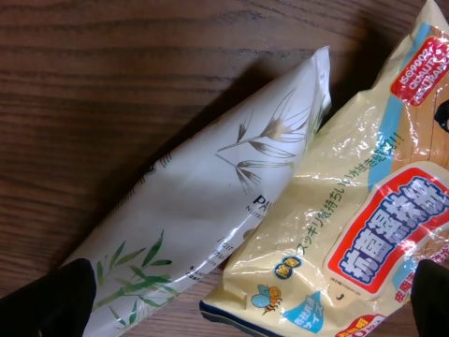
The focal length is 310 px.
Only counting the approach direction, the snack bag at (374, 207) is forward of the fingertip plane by 7.5 cm.
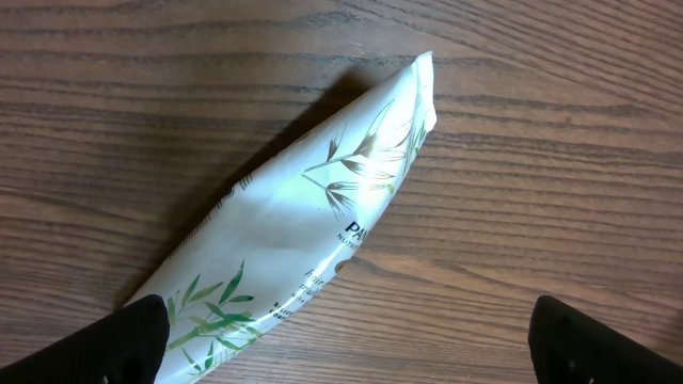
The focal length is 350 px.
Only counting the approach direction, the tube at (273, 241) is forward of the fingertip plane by 5.3 cm.
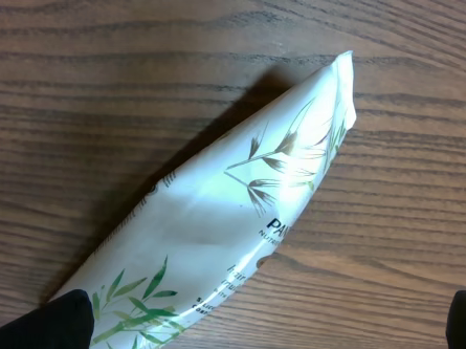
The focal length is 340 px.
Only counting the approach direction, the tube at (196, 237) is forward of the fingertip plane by 5.3 cm.
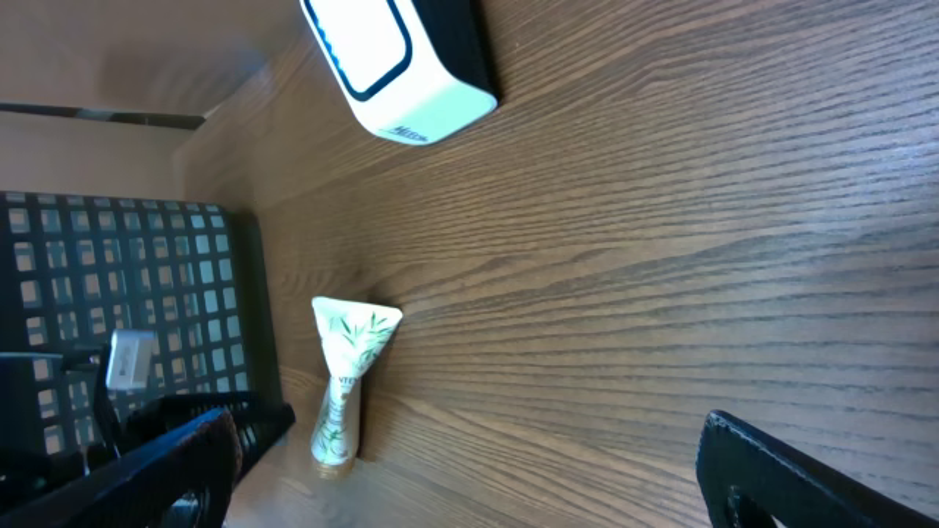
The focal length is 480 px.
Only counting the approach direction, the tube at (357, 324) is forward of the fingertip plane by 27.5 cm.
